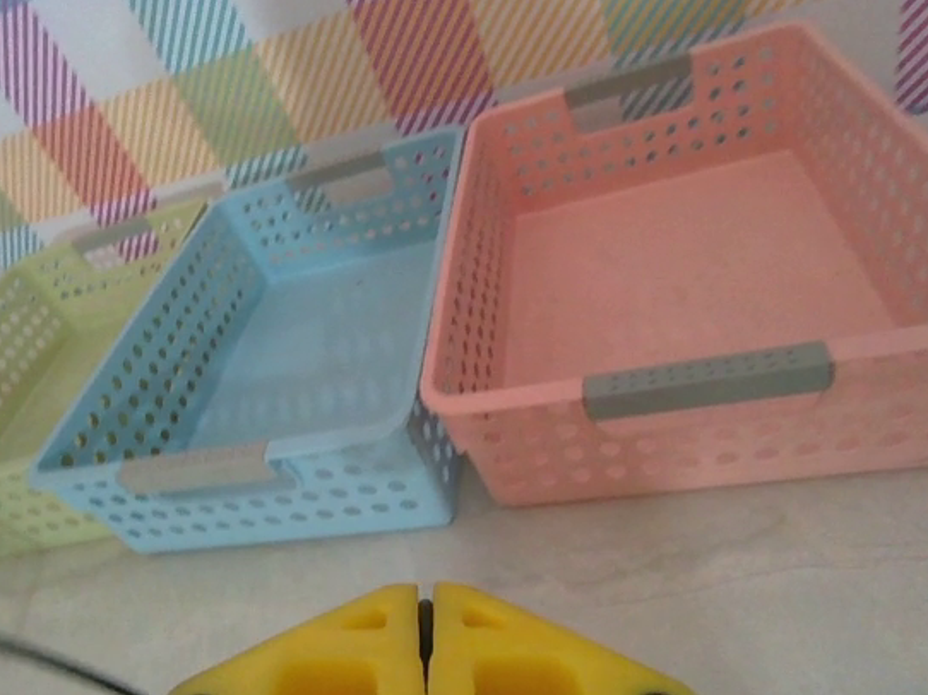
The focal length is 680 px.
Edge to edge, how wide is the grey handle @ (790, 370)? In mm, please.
Looks like 16 mm.
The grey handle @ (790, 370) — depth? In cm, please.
Maybe 21.7 cm.
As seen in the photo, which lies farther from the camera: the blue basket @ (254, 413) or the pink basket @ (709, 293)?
The more distant is the blue basket.
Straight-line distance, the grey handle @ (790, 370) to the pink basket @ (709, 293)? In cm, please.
16.6 cm
